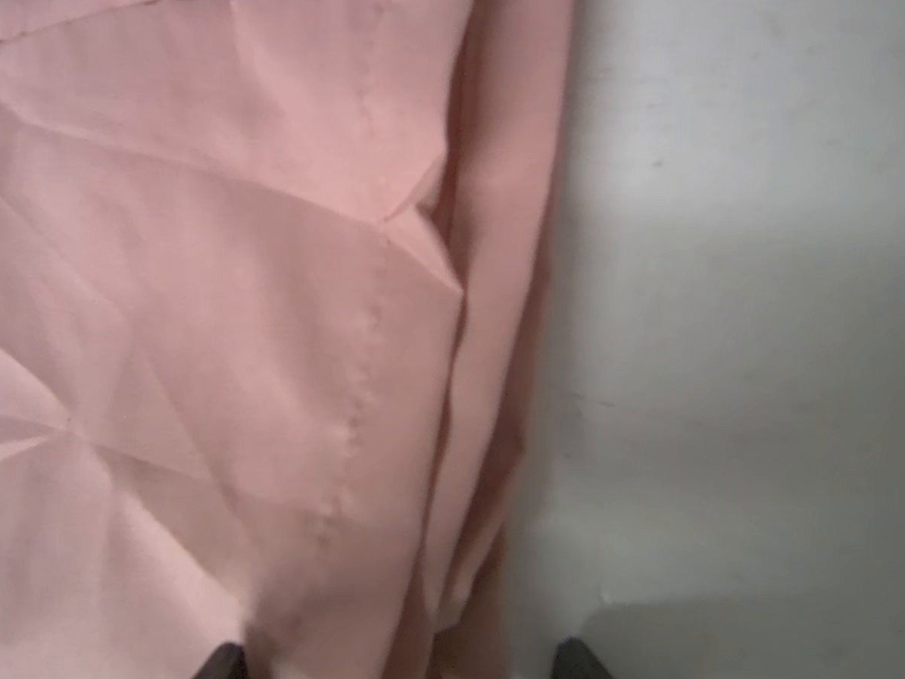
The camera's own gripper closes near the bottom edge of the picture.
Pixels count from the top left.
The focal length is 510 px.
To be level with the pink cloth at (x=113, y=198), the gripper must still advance 5.9 cm.
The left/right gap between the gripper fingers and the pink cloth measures 6.3 cm to the left.
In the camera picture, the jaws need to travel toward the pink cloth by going up.
